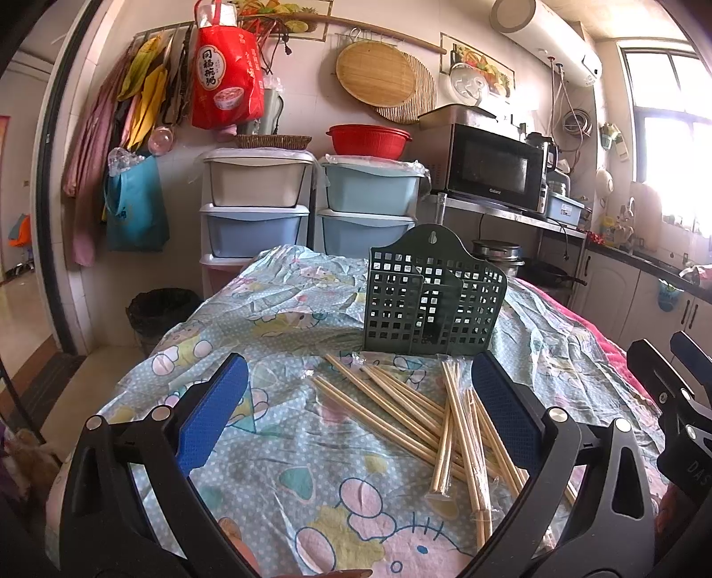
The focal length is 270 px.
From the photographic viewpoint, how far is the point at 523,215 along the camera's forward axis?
1.00 m

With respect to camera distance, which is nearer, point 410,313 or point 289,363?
point 289,363

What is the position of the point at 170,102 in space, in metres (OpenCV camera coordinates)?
(-0.760, -0.743, 0.750)

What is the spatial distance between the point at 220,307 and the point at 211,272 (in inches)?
18.08

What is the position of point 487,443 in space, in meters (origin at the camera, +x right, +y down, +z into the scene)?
(0.118, 0.143, 0.194)

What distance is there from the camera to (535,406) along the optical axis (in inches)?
2.61

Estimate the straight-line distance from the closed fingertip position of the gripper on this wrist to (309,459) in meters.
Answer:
0.12

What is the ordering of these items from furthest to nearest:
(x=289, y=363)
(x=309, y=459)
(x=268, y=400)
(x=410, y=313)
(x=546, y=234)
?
1. (x=546, y=234)
2. (x=410, y=313)
3. (x=289, y=363)
4. (x=268, y=400)
5. (x=309, y=459)

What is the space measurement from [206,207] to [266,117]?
45.9 cm

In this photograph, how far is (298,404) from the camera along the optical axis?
23.5cm

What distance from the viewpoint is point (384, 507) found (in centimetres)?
14.2

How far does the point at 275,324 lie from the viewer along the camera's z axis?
368mm

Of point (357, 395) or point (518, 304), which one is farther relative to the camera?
point (518, 304)

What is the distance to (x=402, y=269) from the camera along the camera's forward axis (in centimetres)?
37.5

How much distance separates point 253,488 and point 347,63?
1.32 meters

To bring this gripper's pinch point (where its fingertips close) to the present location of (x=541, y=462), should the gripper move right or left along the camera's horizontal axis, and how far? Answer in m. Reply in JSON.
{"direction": "right", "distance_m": 0.049}

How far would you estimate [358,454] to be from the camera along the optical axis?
18.7 cm

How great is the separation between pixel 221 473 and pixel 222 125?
3.391 ft

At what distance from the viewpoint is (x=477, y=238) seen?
55.67 inches

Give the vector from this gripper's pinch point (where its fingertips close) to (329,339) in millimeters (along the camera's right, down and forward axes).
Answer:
(-33, 39, 221)

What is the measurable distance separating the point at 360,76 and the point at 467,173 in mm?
625

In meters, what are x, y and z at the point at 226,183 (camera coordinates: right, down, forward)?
(-0.384, -0.297, 0.715)

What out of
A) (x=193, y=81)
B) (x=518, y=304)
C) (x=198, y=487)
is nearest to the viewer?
(x=198, y=487)

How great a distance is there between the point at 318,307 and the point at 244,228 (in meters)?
0.46

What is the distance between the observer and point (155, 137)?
2.364 feet

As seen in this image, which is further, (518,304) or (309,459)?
(518,304)

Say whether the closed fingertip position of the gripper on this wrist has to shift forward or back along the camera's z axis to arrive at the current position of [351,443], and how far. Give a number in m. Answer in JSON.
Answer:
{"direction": "forward", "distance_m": 0.067}
